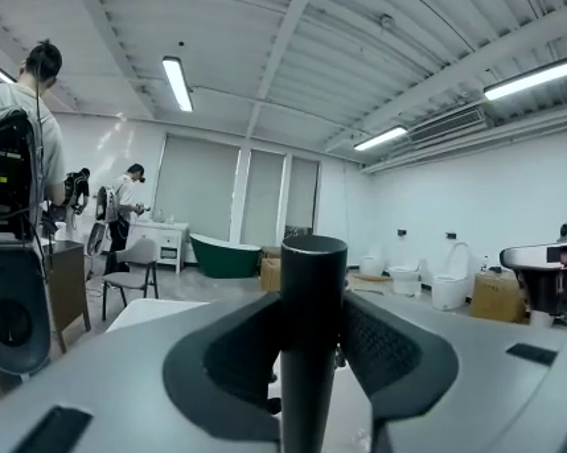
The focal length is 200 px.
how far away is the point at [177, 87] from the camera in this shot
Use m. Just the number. 1.95
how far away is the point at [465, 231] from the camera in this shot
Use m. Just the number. 2.55
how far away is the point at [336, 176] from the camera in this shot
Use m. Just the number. 4.54
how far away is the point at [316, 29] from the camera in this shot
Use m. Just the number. 1.29
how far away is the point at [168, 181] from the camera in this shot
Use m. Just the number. 3.69
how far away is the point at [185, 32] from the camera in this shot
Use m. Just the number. 1.40
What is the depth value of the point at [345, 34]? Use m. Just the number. 1.27
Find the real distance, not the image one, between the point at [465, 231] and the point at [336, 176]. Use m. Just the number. 2.97
